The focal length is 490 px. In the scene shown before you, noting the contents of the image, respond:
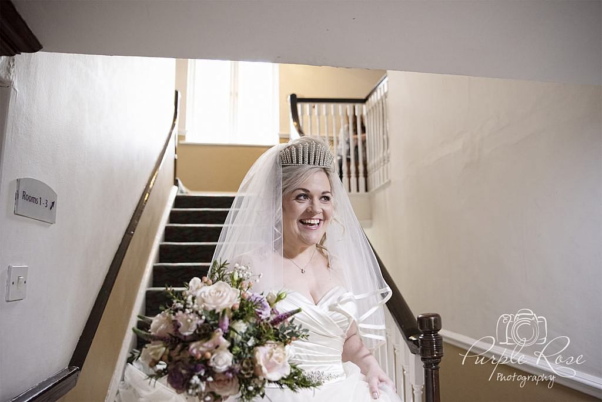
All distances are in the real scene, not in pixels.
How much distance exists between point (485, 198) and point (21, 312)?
2.91 meters

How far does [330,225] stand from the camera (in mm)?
2250

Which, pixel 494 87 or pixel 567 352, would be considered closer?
pixel 567 352

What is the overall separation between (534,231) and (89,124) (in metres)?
2.49

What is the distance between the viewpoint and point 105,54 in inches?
63.4

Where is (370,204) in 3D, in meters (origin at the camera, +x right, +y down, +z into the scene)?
(0.87, 0.04, 6.12)

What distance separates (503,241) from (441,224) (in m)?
0.95

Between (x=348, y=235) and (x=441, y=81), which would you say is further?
(x=441, y=81)

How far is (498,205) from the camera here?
3.26 metres

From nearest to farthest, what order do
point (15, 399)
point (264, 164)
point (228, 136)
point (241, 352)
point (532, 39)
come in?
point (241, 352) < point (15, 399) < point (532, 39) < point (264, 164) < point (228, 136)

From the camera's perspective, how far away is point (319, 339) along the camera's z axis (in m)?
1.86

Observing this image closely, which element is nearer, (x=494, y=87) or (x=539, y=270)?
(x=539, y=270)

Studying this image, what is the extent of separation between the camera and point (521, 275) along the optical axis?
3002 mm

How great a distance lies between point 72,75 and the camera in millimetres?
1958

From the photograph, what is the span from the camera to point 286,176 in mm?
2070

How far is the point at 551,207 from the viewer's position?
8.90 ft

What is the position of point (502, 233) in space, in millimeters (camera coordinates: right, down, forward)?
(1333, 215, 3213)

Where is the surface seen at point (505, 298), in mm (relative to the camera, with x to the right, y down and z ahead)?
(1329, 633, 3166)

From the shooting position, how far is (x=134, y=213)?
326cm

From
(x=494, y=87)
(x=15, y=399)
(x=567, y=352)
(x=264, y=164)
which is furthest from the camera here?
(x=494, y=87)

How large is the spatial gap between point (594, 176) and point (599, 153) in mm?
117

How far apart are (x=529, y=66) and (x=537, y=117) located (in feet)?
3.76

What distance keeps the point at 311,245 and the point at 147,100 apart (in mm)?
2374
